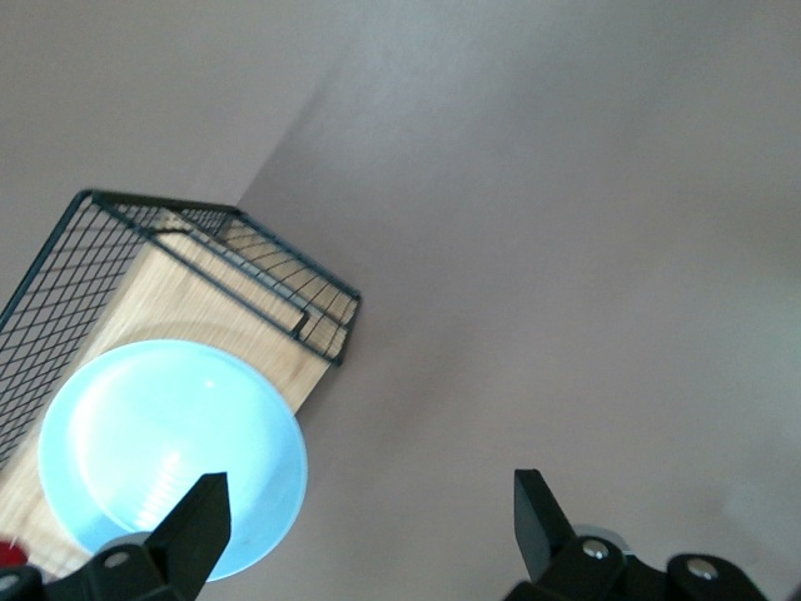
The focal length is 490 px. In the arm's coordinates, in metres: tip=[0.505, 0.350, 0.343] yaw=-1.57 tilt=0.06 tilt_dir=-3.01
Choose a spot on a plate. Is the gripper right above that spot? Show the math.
Plate: pixel (150, 440)
Going straight down, the gripper lands at: (387, 301)
Gap right in the image ≈ -0.168 m
Gap up in the image ≈ -0.069 m
Image right, in the arm's axes = (cos(yaw), sin(yaw)) = (cos(-1.57), sin(-1.57)) = (0.001, -1.000)
Image up, in the arm's axes = (-sin(yaw), cos(yaw)) = (1.000, 0.001)
Move = gap right × image right + gap up × image up = -0.168 × (0.001, -1.000) + (-0.069) × (1.000, 0.001) = (-0.069, 0.168) m
New position = tip + move = (0.505, 0.350) + (-0.069, 0.168) = (0.436, 0.518) m
Distance to move = √((-0.069)² + 0.168²) = 0.182 m
Lined up (within 0.02 m)? 0.182 ≥ 0.02, so no
